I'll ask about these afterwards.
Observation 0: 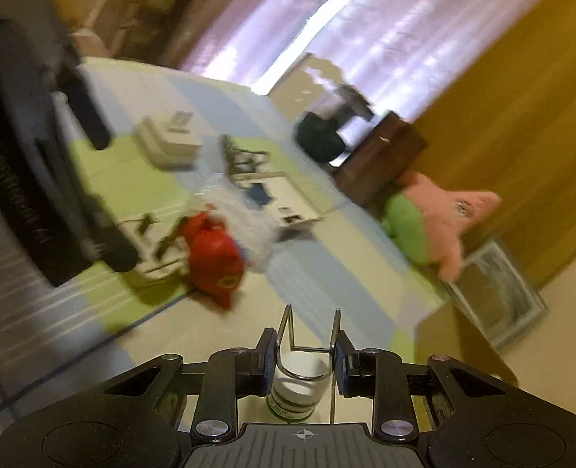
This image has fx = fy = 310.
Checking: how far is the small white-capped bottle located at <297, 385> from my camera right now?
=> 125 mm
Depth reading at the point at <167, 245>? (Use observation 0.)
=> 186 mm
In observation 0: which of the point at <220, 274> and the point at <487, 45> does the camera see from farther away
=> The point at <487, 45>
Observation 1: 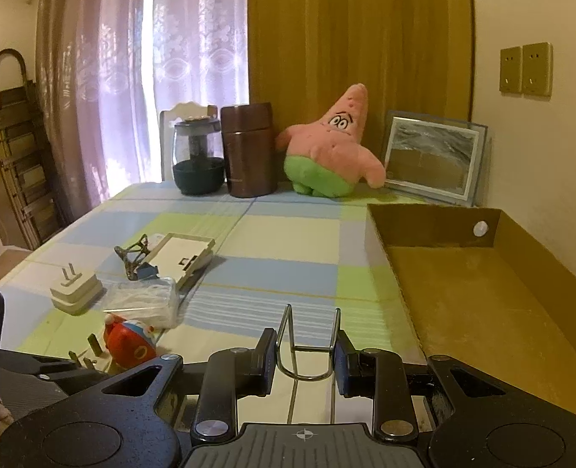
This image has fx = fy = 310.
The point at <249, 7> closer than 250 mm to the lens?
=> No
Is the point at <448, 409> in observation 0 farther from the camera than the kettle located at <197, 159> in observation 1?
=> No
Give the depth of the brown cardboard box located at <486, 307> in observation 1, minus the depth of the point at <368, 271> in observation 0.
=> -131 mm
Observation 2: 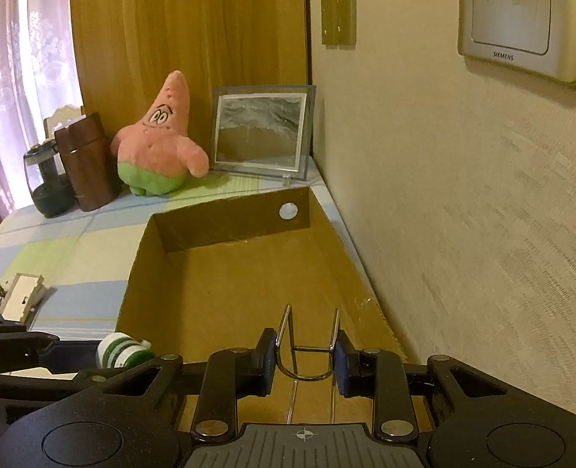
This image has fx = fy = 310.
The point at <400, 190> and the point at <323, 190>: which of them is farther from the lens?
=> The point at <323, 190>
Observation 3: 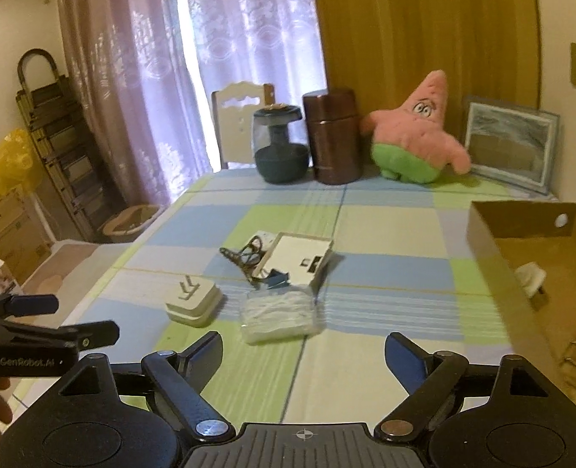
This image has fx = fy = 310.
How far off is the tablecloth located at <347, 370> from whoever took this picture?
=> 280 mm
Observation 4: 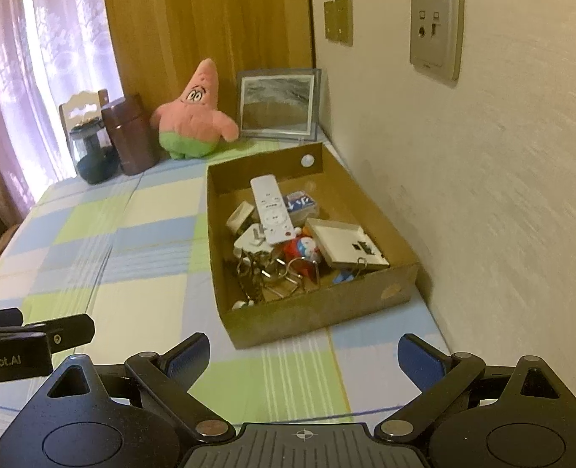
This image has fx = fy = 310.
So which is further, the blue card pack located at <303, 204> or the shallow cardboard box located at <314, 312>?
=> The blue card pack
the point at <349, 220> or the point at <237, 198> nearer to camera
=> The point at <349, 220>
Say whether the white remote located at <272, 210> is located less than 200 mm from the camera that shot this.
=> No
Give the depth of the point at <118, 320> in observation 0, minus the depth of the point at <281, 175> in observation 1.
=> -558 mm
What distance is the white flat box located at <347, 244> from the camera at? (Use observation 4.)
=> 406 mm
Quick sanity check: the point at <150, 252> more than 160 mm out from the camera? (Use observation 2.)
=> Yes
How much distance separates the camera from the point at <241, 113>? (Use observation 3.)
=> 1348 mm
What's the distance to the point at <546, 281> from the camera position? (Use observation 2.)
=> 98 mm
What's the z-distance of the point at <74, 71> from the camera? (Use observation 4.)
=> 1244 mm
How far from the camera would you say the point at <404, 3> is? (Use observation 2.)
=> 180 mm
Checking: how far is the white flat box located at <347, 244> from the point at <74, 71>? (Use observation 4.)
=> 1738 mm
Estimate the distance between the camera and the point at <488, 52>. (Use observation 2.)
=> 107 mm
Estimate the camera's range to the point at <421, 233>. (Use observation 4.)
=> 350 mm
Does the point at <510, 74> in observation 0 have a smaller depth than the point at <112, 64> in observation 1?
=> Yes
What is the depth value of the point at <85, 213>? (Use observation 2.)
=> 573 mm
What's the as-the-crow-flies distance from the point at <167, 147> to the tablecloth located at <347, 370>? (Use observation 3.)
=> 1818 mm
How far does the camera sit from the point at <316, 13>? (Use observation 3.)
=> 559 mm
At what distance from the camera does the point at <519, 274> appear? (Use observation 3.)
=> 295 mm
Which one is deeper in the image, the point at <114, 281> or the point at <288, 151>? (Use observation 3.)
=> The point at <288, 151>
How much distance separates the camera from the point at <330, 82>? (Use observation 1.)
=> 623 mm
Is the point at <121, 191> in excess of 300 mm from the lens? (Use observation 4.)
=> Yes
